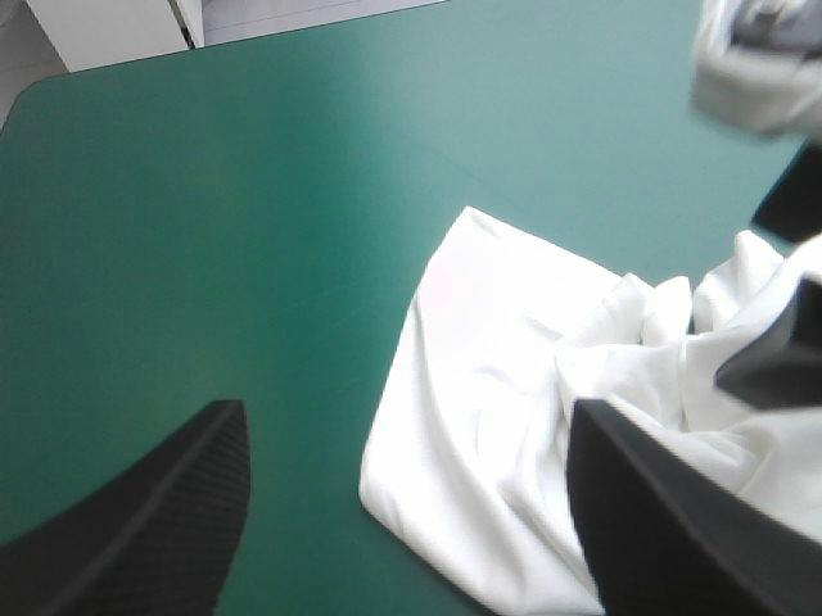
**Question:** Compared with the jaws, is the cloth @ (520,327) on the left or the right? Format: JSON
**Answer:** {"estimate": "right"}

**Question:** What forward advance puts the fingertips level with the cloth @ (520,327) in cm? Roughly is fine. Format: JSON
**Answer:** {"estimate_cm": 23}

